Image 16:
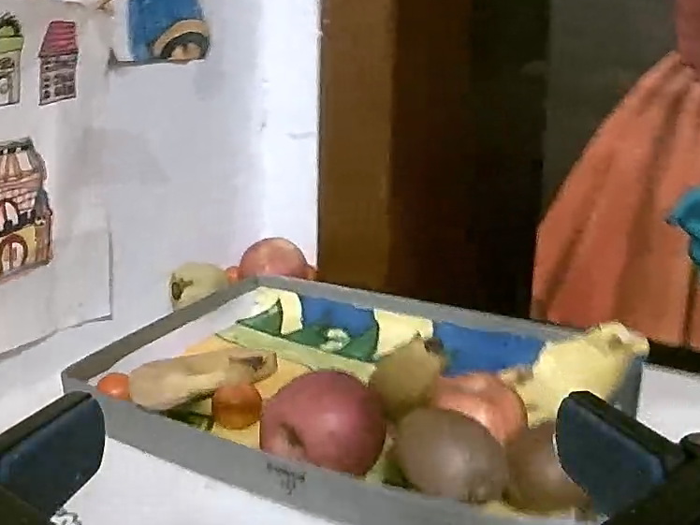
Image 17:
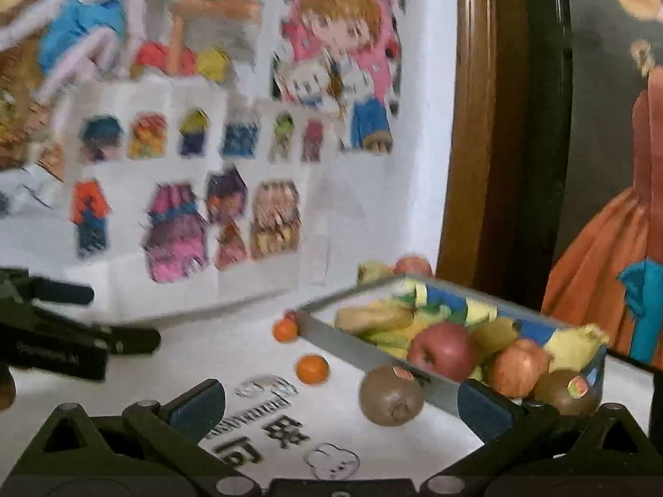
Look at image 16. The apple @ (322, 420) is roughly 7 cm across.
